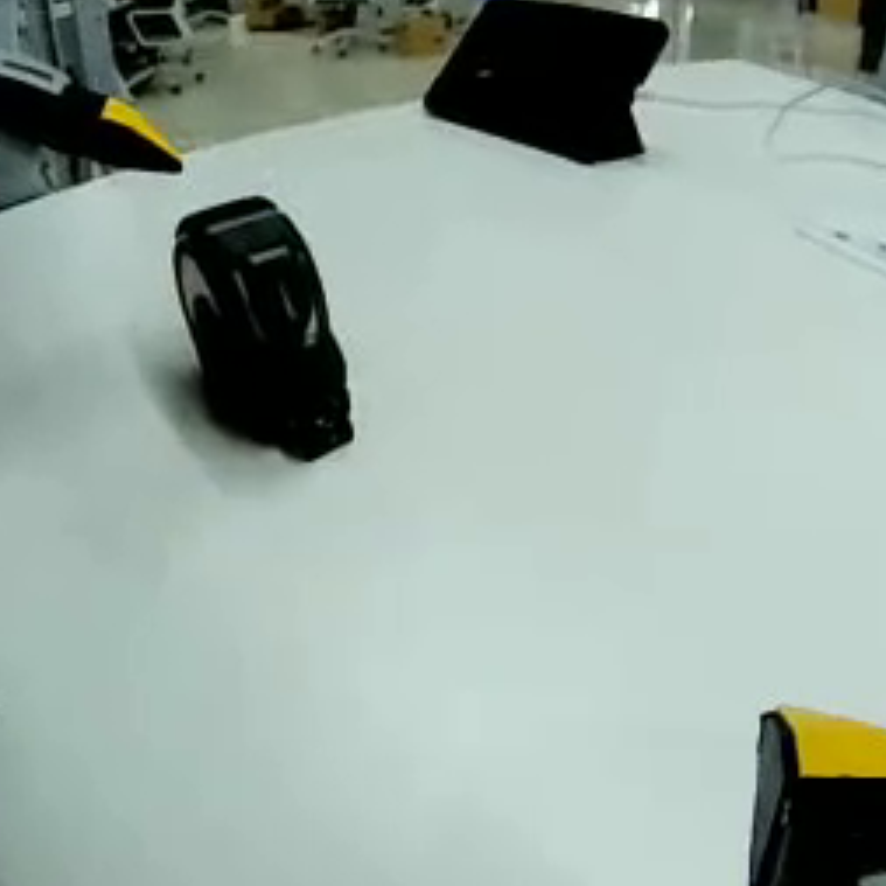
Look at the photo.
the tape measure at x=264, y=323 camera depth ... 0.284m
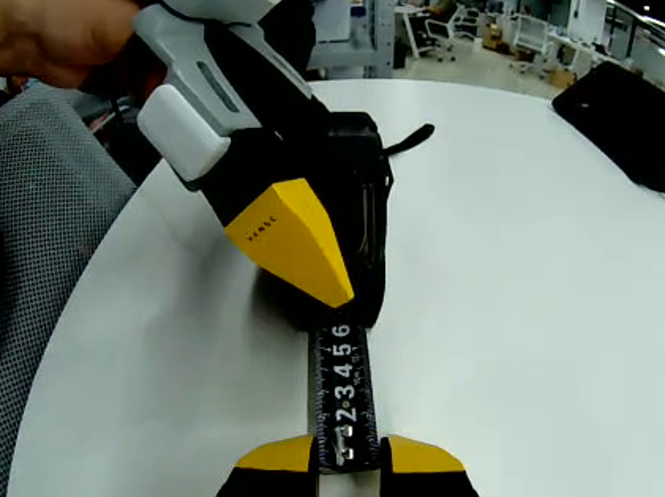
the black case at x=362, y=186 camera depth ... 0.135m
